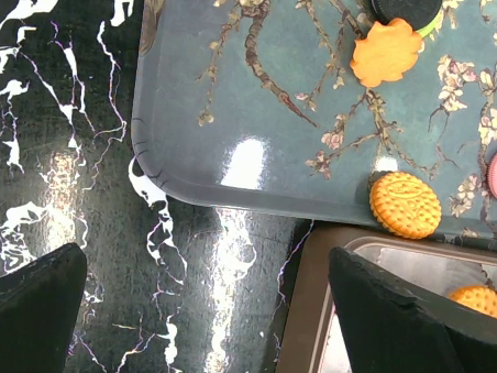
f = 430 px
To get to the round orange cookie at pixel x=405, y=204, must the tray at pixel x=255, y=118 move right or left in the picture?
Right

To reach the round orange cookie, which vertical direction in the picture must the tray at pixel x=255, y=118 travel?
Down

